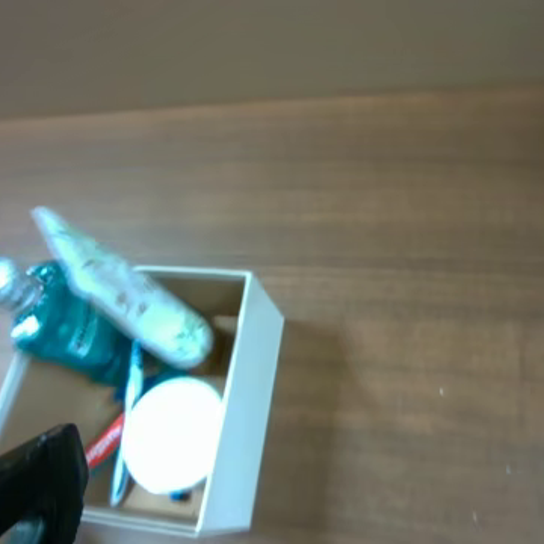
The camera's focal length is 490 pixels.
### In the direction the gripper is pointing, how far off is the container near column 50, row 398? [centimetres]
The container near column 50, row 398 is 26.2cm ahead.

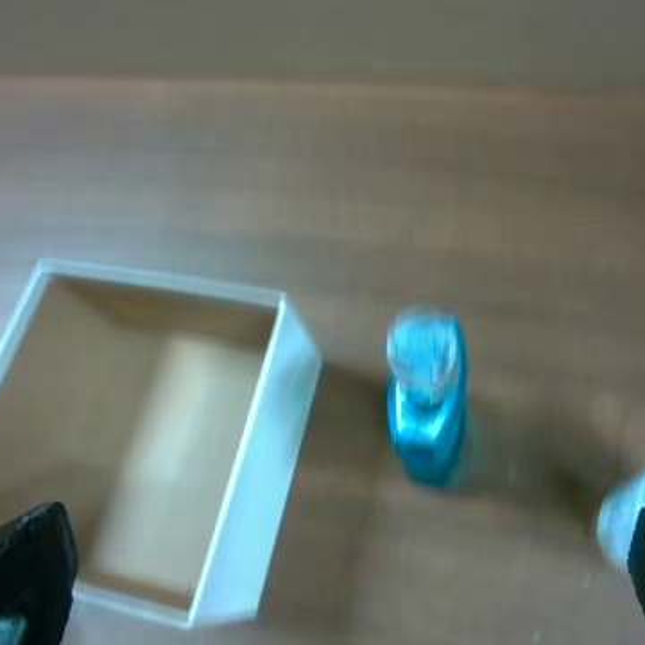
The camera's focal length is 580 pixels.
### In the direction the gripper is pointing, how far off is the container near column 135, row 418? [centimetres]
The container near column 135, row 418 is 30.6cm ahead.

